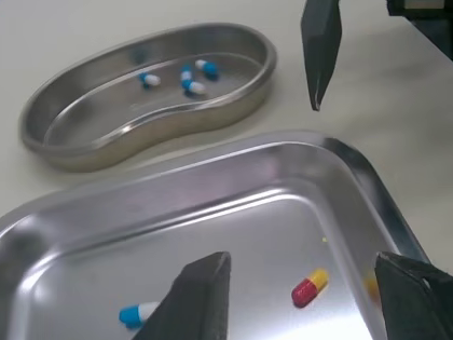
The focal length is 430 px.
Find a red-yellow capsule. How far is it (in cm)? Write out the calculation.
Position in the image: (313, 284)
Edges: (293, 301), (327, 273)
Size in pixels = √((327 − 293)² + (301 − 273)²) = 44 px
True size ≈ 2.0 cm
Distance from the camera = focal length × true size / size in pixels = 430 × 2.0 / 44 = 19.5 cm
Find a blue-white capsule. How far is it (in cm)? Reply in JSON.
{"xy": [133, 315], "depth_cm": 19.3}
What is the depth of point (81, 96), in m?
0.316
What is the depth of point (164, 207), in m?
0.227
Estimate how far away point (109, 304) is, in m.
0.206
